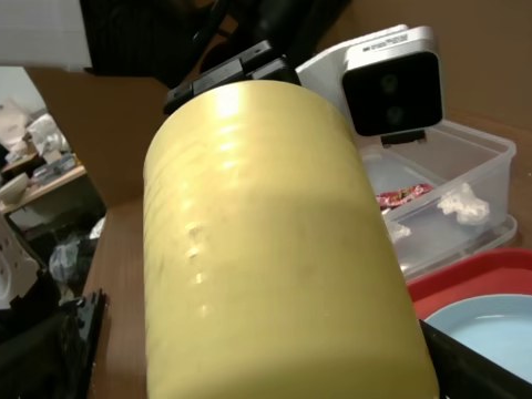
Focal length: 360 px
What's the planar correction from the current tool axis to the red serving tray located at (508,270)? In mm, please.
278 mm right; 148 mm down
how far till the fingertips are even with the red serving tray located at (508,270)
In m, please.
0.231 m
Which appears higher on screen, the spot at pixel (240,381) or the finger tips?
the finger tips
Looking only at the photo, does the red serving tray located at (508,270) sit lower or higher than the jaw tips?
higher
